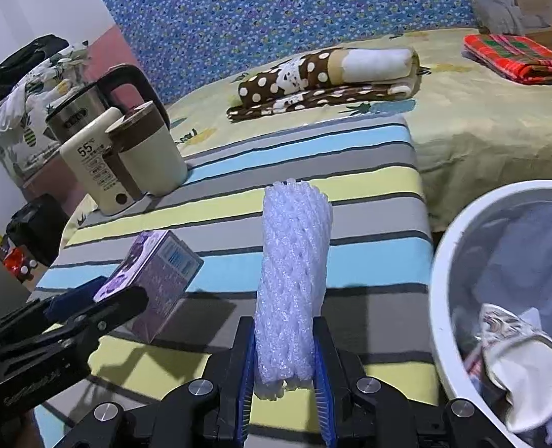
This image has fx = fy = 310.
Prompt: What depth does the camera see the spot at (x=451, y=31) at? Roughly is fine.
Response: 989 millimeters

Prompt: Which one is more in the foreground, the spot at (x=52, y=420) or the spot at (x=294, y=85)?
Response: The spot at (x=52, y=420)

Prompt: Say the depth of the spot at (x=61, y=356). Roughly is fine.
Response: 104 millimeters

